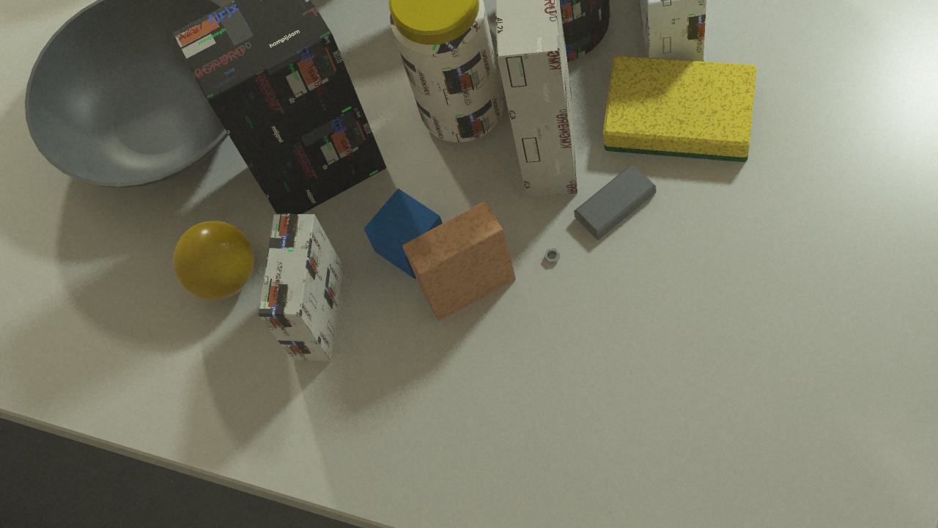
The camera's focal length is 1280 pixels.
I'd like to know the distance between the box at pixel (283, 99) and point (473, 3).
roughly 139 mm
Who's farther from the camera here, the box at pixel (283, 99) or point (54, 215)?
That would be point (54, 215).
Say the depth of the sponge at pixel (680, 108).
The depth is 919 mm.
